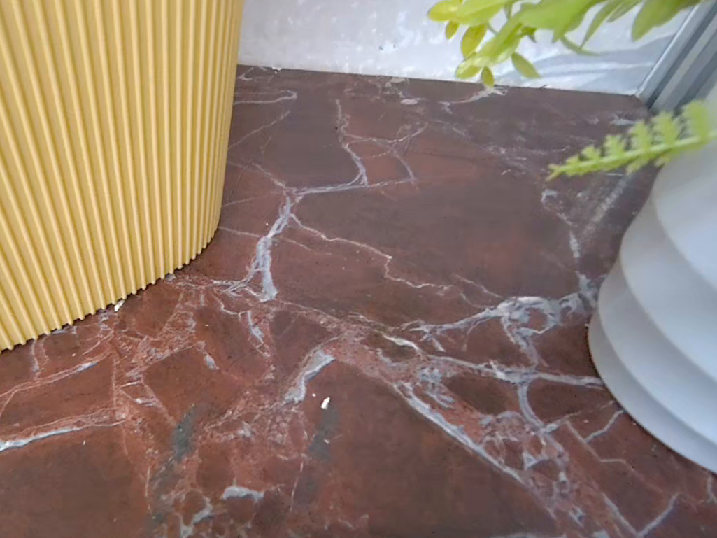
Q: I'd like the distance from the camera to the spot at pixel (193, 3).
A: Approx. 14.5 cm.
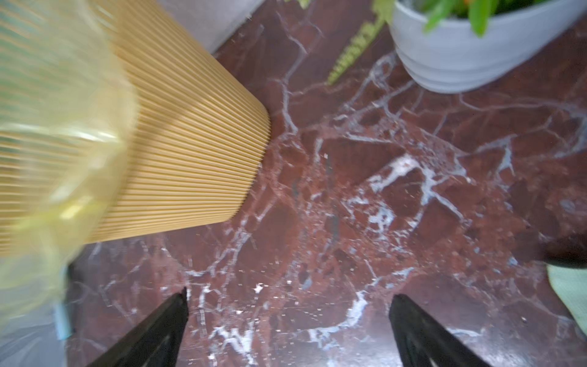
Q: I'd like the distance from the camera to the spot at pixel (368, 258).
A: Approx. 22.8 cm.
